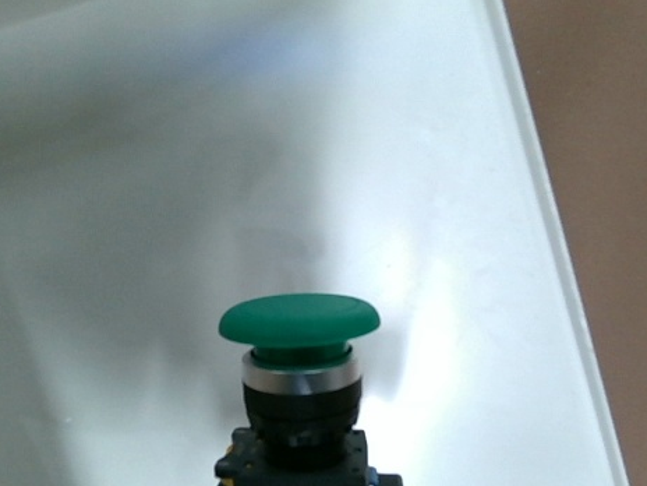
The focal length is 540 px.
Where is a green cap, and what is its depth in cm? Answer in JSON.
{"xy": [293, 328], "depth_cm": 12.8}
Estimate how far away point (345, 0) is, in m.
0.197
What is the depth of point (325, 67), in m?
0.198
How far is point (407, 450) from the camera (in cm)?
22.2
